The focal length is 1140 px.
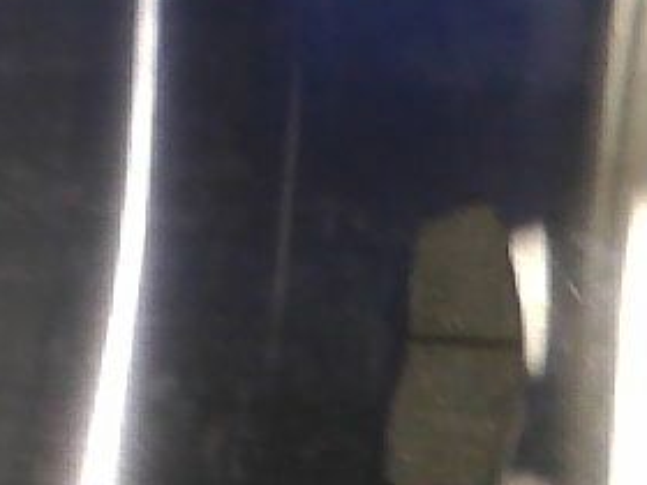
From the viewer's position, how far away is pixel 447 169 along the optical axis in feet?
1.254

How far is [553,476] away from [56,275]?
167 millimetres

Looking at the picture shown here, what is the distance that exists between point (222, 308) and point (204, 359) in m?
0.018

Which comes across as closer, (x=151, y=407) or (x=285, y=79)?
(x=151, y=407)

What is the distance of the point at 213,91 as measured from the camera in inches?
16.11

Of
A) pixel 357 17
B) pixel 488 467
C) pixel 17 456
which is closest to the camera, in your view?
pixel 488 467

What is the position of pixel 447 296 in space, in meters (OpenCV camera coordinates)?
(0.037, 0.016, 0.341)

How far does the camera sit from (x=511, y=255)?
34.9cm

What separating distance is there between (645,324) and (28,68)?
0.237 m

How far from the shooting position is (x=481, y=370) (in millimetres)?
327

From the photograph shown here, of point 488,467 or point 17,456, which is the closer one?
point 488,467

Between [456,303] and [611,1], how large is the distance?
150 mm

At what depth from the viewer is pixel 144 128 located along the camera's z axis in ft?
1.317

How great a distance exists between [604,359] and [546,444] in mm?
33

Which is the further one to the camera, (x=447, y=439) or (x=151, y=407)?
(x=151, y=407)

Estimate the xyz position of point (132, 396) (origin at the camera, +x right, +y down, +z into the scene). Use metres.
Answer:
(-0.057, 0.046, 0.344)

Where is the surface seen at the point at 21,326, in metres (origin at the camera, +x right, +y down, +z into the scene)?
(-0.095, 0.026, 0.360)

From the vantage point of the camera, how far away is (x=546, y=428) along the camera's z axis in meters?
0.329

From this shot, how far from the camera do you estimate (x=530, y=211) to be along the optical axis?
0.370 m

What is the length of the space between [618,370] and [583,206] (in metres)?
0.059

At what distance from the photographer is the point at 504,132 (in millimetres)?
389

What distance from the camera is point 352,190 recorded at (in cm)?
38.1

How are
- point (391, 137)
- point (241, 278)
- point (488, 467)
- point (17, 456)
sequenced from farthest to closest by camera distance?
point (391, 137), point (241, 278), point (17, 456), point (488, 467)
